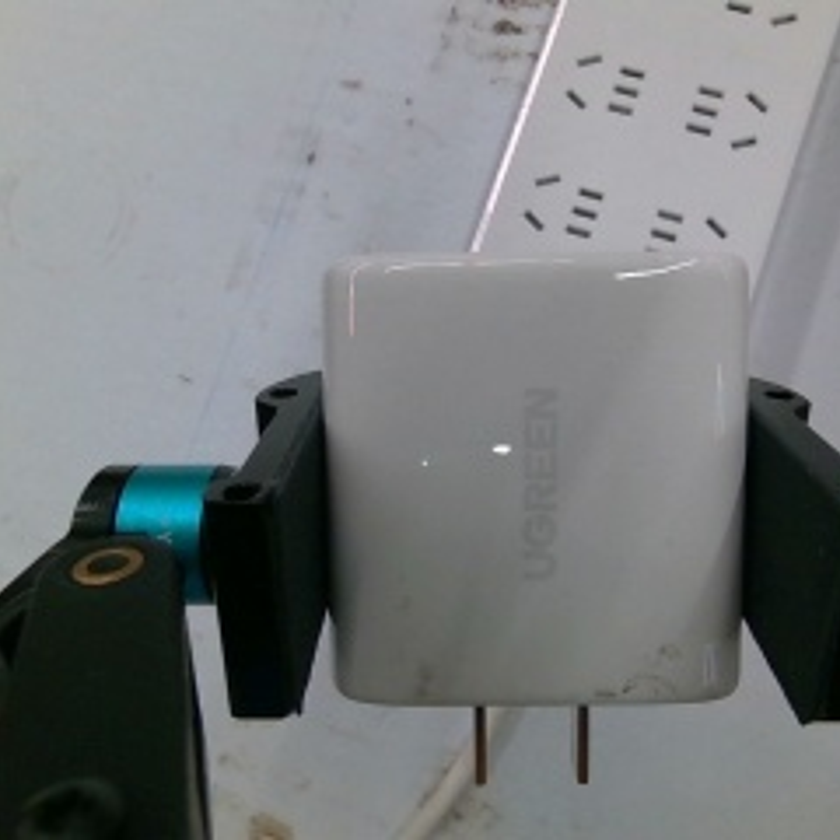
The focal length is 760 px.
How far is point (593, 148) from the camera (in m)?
0.239
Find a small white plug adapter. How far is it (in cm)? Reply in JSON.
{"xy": [533, 376], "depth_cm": 7.3}
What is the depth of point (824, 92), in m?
0.260
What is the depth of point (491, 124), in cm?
27.5
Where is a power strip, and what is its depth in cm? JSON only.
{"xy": [670, 103], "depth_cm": 23.8}
